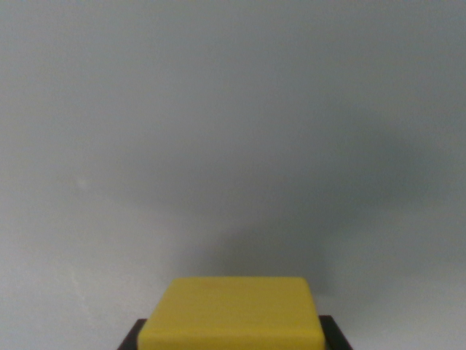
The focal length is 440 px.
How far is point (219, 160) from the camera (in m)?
0.156
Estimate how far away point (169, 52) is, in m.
0.153
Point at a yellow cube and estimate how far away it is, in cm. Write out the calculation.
Position in the image: (202, 313)
Opposite edges: (153, 313), (317, 313)
Apparent size = 317 − 153 = 164 px
True size ≈ 4.3 cm
Depth = focal length × true size ÷ apparent size = 440 × 4.3 ÷ 164 = 11.5 cm
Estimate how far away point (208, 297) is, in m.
0.126
